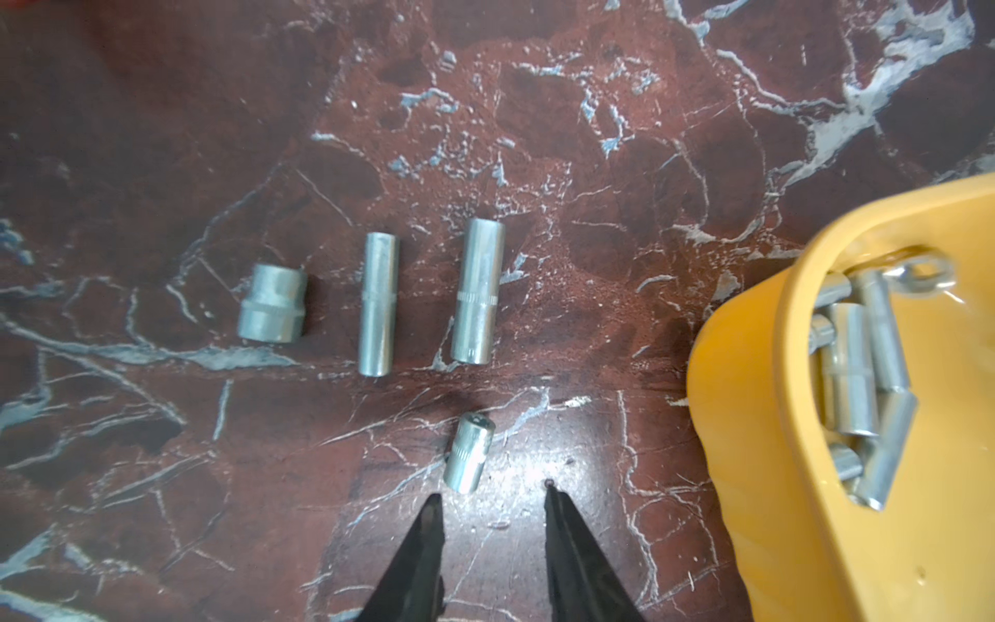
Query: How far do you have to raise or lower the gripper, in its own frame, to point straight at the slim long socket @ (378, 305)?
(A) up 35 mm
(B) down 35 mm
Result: (A) up 35 mm
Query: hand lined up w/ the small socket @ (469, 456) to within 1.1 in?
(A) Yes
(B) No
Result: (A) Yes
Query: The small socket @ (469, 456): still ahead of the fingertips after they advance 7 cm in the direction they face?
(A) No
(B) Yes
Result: (A) No
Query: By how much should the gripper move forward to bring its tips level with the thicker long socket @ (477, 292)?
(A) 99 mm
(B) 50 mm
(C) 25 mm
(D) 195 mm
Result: (B) 50 mm
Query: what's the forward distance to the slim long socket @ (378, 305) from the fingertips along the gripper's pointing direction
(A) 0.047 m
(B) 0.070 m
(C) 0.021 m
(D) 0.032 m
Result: (A) 0.047 m
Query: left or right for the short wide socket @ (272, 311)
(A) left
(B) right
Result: (A) left
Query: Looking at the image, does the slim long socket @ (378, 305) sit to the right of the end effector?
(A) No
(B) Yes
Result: (A) No
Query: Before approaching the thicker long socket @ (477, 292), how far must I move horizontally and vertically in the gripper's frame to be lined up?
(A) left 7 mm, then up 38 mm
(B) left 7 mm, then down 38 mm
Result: (A) left 7 mm, then up 38 mm
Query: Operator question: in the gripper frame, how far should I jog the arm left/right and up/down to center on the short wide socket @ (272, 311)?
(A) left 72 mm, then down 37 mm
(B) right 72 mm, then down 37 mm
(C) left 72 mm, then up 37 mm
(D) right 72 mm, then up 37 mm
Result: (C) left 72 mm, then up 37 mm
